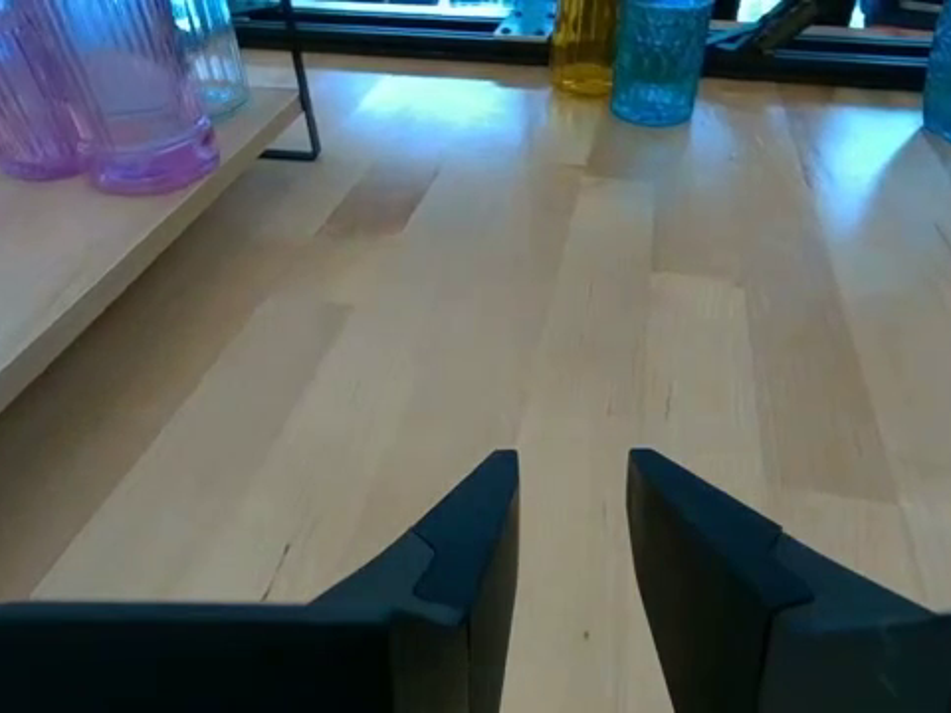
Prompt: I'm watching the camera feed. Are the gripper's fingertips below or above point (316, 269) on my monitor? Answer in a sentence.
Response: In the picture, the gripper's fingertips are below point (316, 269).

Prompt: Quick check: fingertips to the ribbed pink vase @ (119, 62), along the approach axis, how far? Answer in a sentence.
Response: The forward offset of the ribbed pink vase @ (119, 62) from the gripper's fingertips along the tool axis is 21.2 cm.

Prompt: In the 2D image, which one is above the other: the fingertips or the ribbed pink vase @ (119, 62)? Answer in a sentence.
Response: In the 2D image, the ribbed pink vase @ (119, 62) is above the fingertips.

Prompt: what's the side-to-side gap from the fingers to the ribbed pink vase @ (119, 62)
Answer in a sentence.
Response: The horizontal offset in the image from the tool tip to the ribbed pink vase @ (119, 62) is 18.4 cm to the left.

